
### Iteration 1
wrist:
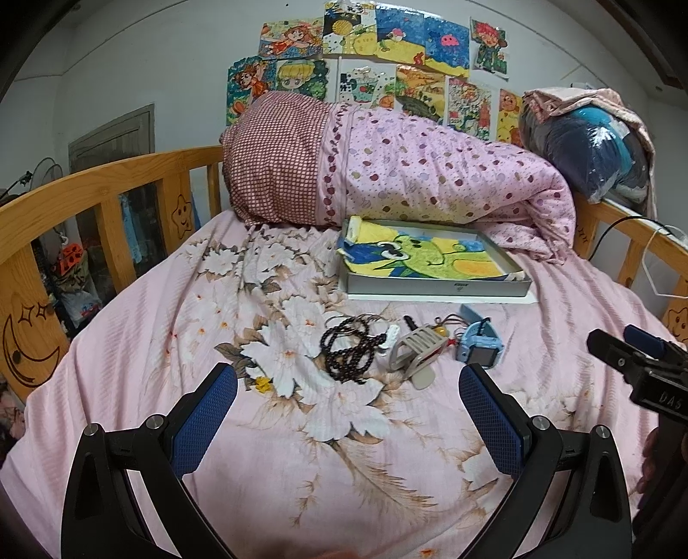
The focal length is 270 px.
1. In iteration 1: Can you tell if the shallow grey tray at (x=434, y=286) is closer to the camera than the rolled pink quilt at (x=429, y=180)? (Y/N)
Y

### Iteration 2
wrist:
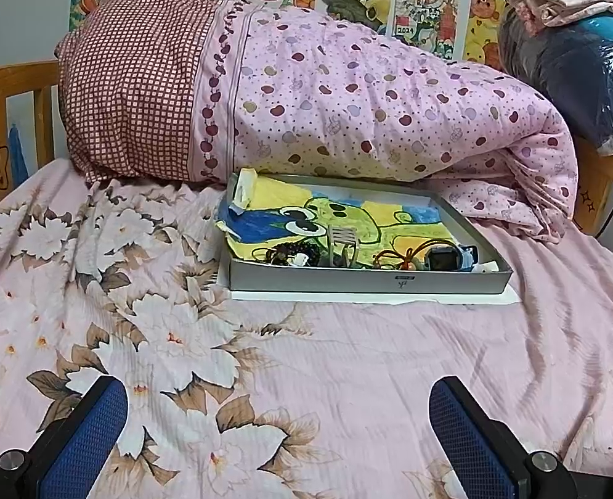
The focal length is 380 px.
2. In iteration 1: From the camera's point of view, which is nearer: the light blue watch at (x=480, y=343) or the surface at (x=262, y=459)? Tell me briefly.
The surface at (x=262, y=459) is closer to the camera.
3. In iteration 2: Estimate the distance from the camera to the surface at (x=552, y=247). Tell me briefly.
Looks like 56.0 centimeters.
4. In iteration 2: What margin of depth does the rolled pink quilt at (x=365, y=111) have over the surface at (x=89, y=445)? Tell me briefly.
By about 45.1 centimeters.
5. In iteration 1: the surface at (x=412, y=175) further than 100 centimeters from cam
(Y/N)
N
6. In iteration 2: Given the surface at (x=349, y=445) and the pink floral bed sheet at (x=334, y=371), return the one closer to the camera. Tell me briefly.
The surface at (x=349, y=445), by the look of it.
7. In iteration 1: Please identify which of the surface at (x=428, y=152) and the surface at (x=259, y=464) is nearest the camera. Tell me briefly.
The closer one is the surface at (x=259, y=464).
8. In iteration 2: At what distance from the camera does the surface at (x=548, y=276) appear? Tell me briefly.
I'd say 47.2 centimeters.
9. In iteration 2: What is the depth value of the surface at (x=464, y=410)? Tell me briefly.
Maybe 8.7 centimeters.
